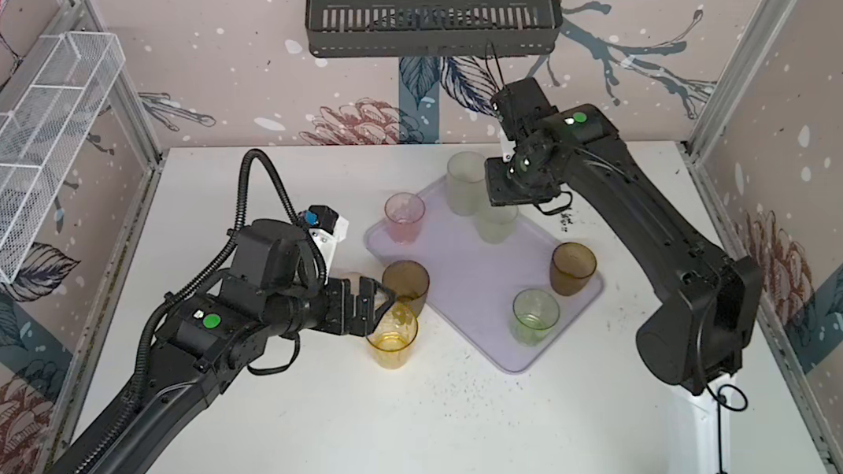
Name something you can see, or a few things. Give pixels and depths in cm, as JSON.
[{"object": "bright green glass", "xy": [534, 315], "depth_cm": 96.3}, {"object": "brown textured glass", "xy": [573, 264], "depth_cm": 99.6}, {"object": "rose pink glass", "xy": [403, 212], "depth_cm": 108.2}, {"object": "lilac plastic tray", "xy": [473, 275], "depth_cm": 100.5}]
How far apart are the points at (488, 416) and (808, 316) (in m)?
0.561
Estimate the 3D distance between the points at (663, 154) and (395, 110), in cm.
57.8
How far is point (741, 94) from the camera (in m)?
1.122
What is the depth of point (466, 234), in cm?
108.5
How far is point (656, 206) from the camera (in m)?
0.576
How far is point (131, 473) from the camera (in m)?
0.449
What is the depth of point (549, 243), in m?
1.075
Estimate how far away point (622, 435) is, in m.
0.851
